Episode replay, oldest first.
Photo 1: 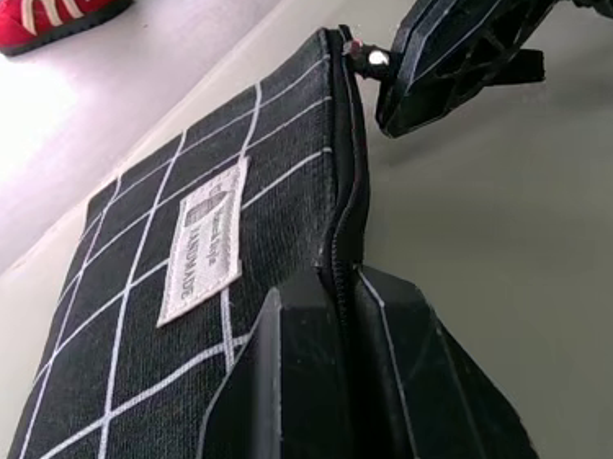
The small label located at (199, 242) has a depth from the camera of 0.161 m.
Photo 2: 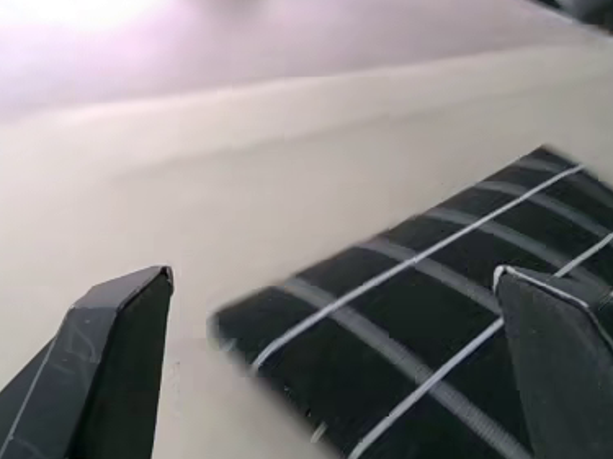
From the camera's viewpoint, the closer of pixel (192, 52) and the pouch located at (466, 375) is the pouch located at (466, 375).
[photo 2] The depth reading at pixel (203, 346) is 0.178 m.
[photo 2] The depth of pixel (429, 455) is 0.166 m.
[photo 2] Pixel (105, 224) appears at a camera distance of 0.215 m.
